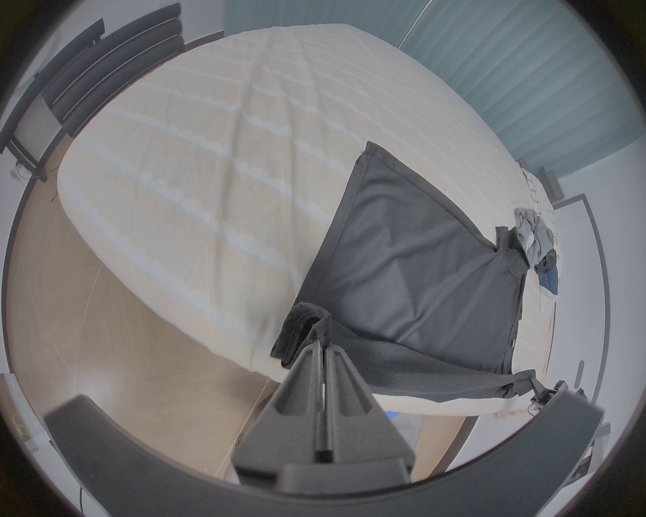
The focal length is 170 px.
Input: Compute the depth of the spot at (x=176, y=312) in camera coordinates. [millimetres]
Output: 145
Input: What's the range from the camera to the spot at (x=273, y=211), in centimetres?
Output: 18.4
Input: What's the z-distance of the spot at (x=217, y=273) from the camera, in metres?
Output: 0.156
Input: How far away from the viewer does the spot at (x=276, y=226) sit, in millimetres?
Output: 182
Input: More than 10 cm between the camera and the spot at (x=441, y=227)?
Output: Yes.
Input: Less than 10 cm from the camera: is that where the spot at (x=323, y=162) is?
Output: No.
